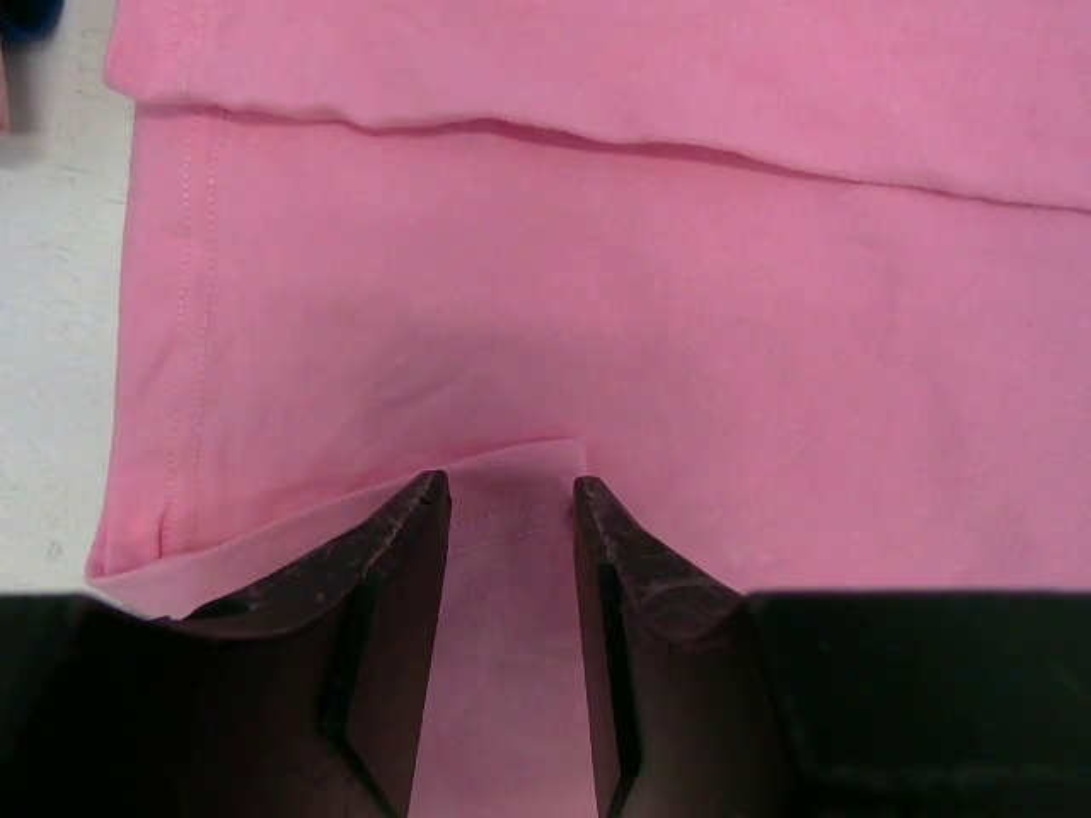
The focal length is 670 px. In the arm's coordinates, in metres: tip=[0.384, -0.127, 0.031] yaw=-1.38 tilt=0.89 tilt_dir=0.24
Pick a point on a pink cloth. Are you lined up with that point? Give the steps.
Pink cloth: at (820, 374)
Spot straight below the gripper: (515, 483)
Error right in the picture ~ 0.072 m
Error up in the picture ~ 0.027 m
Picture right, in the arm's axes = (cos(yaw), sin(yaw)) = (cos(-1.38), sin(-1.38)) = (0.190, -0.982)
Picture up, in the arm's axes = (-sin(yaw), cos(yaw)) = (0.982, 0.190)
Move = error right * picture right + error up * picture up = 0.072 * (0.190, -0.982) + 0.027 * (0.982, 0.190) = (0.040, -0.066) m
Goal = tip + move = (0.384, -0.127) + (0.040, -0.066) = (0.424, -0.193) m
Length of the move = sqrt(0.040**2 + (-0.066)**2) = 0.077 m
Lined up (within 0.02 m)? 0.077 >= 0.02, so no
